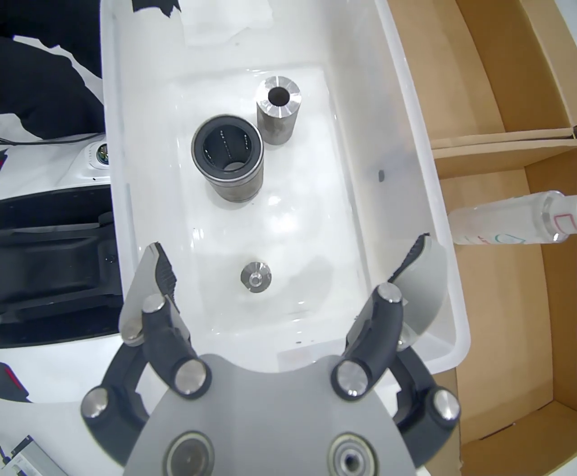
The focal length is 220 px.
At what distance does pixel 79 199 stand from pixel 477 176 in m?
0.711

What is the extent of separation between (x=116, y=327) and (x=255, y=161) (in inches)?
19.40

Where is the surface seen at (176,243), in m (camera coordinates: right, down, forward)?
(-0.101, 0.015, 0.206)

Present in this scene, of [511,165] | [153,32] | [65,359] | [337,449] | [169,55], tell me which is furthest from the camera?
[65,359]

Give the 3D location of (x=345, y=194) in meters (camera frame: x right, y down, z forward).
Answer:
(0.068, -0.035, 0.228)

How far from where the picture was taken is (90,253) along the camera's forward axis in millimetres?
490

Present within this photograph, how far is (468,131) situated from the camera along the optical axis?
0.239 metres

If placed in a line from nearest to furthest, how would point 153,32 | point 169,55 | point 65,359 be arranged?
point 153,32, point 169,55, point 65,359

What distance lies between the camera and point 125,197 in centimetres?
11.6

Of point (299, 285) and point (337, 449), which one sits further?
point (299, 285)

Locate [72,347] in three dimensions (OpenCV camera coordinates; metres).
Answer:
(-0.411, 0.236, 0.390)

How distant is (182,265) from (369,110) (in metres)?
0.218

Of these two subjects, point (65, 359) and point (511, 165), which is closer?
point (511, 165)

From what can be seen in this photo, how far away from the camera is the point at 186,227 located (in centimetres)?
21.1

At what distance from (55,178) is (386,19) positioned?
0.612 m

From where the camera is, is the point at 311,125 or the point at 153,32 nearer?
the point at 153,32

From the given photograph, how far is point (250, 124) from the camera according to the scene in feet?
0.504

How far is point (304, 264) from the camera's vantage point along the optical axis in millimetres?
220

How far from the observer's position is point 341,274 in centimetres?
22.2

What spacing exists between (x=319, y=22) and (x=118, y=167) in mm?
213

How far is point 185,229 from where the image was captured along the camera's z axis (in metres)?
0.210

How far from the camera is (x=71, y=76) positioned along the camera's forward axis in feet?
1.245

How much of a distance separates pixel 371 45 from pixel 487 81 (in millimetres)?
222
